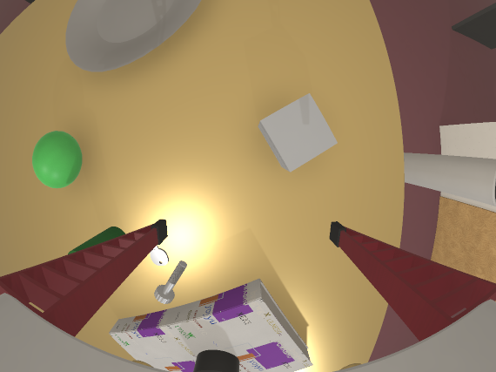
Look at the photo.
How far ahead of the fingertips is point [321, 101], measured along the gripper's pointing direction?
A. 2.5 cm
B. 8.3 cm
C. 4.5 cm
Answer:
B
Estimate depth: the cylinder at pixel [216, 363].
A. 10.0 cm
B. 5.9 cm
C. 29.1 cm
D. 17.0 cm
Answer:
D
how far should the hand go to the side and up or down to be in front of the bolt
A. right 9.6 cm, down 11.1 cm
B. right 9.6 cm, up 11.1 cm
C. left 9.6 cm, down 11.1 cm
D. left 9.6 cm, up 11.1 cm
Answer:
C
how far is the hand from the cube at the finger tips
A. 8.4 cm
B. 83.9 cm
C. 38.9 cm
D. 18.0 cm
Answer:
A
My fingers vs the ball: how far apart, left to right?
A. left 19.7 cm
B. right 19.7 cm
Answer:
A
What would it take, sideways and vertically, for the arm to point at the key?
A. left 10.3 cm, down 6.8 cm
B. left 10.3 cm, up 6.8 cm
C. right 10.3 cm, up 6.8 cm
D. right 10.3 cm, down 6.8 cm
Answer:
A
fingertips to point [164, 351], full move in tool frame pls
A. right 11.4 cm, up 21.4 cm, forward 5.2 cm
B. right 11.4 cm, down 21.4 cm, forward 5.2 cm
C. left 11.4 cm, down 21.4 cm, forward 5.2 cm
D. left 11.4 cm, up 21.4 cm, forward 5.2 cm
Answer:
C
